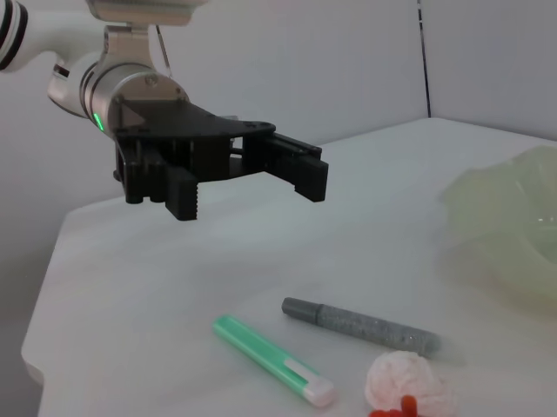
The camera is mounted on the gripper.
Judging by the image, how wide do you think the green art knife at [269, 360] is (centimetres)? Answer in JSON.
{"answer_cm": 1.5}
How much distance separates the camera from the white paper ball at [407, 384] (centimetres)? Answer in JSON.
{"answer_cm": 28.1}
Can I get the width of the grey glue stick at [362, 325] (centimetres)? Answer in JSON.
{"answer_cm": 1.5}
